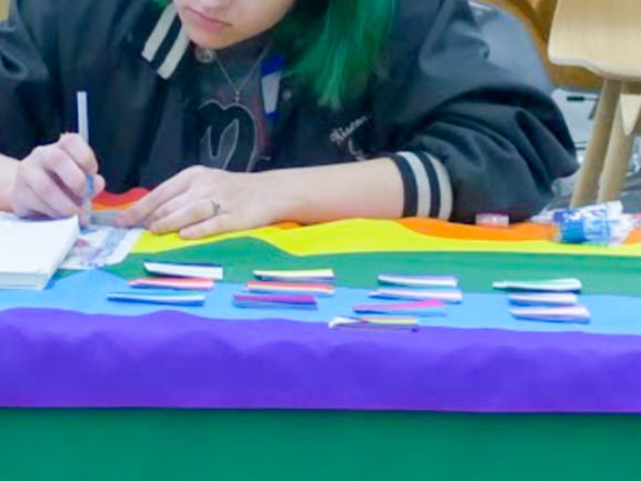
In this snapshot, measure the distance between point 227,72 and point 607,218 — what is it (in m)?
0.42

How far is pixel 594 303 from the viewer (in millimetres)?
1516

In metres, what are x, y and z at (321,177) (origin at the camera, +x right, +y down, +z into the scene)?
(0.00, -0.05, 1.82)

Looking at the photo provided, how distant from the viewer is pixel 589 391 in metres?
1.36

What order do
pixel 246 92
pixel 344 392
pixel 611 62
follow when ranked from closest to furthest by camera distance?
1. pixel 344 392
2. pixel 246 92
3. pixel 611 62

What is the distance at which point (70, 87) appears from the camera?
6.74 ft

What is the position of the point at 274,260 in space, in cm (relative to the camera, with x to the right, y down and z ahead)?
(-3, 1, 162)

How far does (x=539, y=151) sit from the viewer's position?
1.96 metres

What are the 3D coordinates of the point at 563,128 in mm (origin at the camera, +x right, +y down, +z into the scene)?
(212, -98, 2001)

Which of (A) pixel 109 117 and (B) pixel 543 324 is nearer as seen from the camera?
(B) pixel 543 324

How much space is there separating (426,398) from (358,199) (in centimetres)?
48

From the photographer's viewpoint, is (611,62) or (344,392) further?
(611,62)

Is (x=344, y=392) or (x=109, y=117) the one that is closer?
(x=344, y=392)

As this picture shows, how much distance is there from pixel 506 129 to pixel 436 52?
0.10 metres

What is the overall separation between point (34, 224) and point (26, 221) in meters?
0.03

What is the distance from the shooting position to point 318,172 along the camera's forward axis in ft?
6.00

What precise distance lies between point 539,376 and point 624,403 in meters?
0.05

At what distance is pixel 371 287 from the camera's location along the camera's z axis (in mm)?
1538

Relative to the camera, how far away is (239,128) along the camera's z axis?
2.03 m

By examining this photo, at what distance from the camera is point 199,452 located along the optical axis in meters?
1.37

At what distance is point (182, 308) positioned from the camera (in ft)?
4.70

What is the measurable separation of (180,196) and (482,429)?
438mm

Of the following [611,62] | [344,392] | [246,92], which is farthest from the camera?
[611,62]
